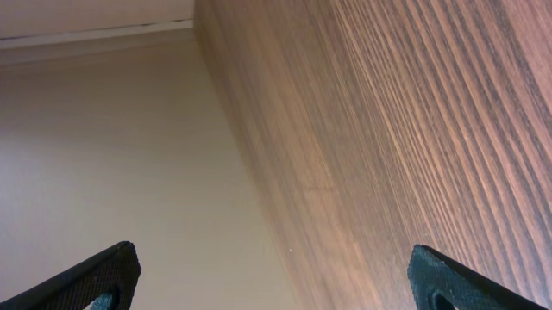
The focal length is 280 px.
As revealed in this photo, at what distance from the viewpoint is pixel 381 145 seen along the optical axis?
25.5cm

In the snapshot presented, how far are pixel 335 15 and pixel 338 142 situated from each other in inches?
5.13

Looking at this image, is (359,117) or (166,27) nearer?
(359,117)

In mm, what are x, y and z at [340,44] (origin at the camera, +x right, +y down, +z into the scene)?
(62, -103, 261)

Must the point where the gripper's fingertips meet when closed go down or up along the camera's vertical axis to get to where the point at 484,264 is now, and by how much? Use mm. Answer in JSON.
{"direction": "down", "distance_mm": 46}

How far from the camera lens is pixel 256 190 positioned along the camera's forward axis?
0.69 meters

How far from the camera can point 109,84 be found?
0.64 meters

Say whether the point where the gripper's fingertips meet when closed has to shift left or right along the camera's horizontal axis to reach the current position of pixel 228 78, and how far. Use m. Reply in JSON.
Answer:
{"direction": "left", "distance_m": 0.094}

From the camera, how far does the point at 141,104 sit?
650mm

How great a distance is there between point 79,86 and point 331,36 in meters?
0.60

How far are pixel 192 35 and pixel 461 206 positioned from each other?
2.339 ft

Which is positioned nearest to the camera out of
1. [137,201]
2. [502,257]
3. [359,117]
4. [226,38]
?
[502,257]

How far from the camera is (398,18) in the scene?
0.650 feet

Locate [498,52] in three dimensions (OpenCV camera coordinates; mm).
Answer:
(123, -56, 152)

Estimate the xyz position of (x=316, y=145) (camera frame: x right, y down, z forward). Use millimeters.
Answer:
(56, -10, 359)

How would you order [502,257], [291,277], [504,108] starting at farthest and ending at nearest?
[291,277]
[502,257]
[504,108]

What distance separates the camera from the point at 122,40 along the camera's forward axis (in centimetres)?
66.2

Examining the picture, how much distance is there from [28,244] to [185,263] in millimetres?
299

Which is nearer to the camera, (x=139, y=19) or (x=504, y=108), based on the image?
(x=504, y=108)

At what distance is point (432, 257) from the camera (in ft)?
0.27

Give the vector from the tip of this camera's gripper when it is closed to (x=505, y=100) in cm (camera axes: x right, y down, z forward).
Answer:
(13.1, -6.5, 6.1)

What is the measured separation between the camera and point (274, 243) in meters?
0.69

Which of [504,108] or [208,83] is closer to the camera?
[504,108]

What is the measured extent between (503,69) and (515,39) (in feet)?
0.05

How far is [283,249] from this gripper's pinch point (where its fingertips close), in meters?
0.58

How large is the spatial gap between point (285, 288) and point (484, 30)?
66.4cm

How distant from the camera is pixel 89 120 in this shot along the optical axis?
610 millimetres
